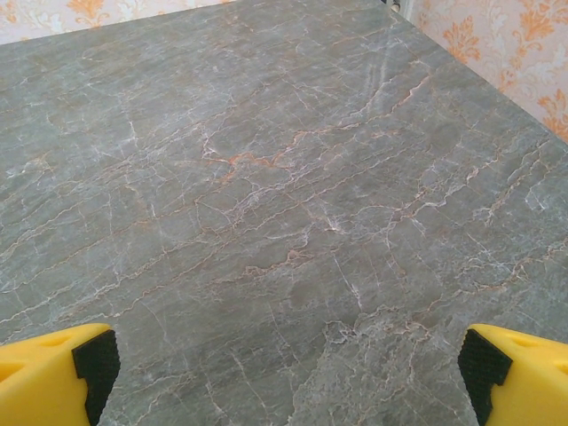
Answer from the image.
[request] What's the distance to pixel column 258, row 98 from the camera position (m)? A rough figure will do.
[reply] around 0.27 meters
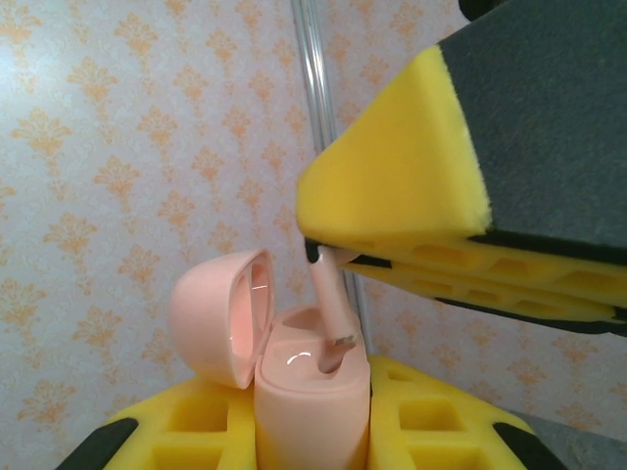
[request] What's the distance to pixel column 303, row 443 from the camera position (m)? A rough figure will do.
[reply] around 0.06 meters
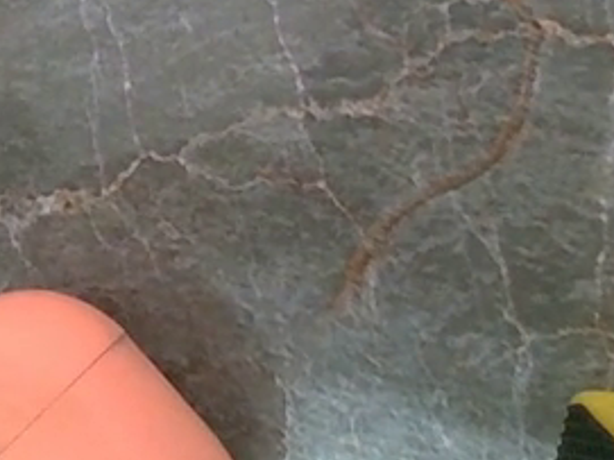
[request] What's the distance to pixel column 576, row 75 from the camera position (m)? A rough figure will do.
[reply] around 0.09 meters
